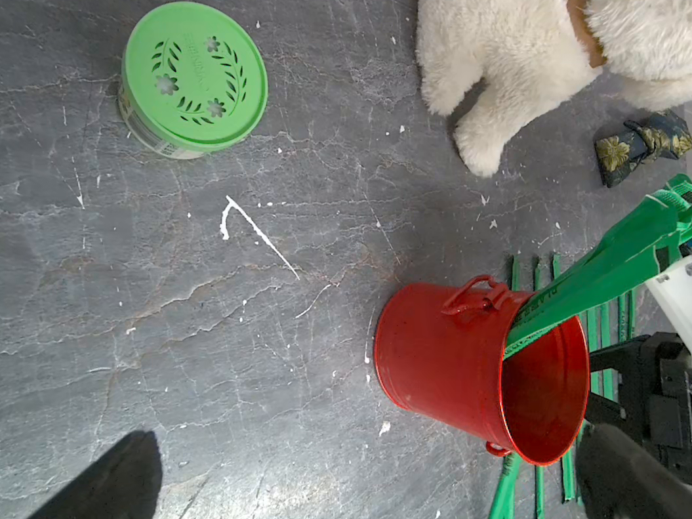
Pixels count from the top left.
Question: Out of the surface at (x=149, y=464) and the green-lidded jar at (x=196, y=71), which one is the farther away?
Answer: The green-lidded jar at (x=196, y=71).

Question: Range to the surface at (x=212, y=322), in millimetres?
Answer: 268 mm.

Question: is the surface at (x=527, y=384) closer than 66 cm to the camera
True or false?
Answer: True.

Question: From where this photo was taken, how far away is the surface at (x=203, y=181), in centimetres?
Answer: 26.2 cm.

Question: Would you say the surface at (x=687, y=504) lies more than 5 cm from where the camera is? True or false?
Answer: True.

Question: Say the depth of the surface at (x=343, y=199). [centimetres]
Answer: 31.6 cm.

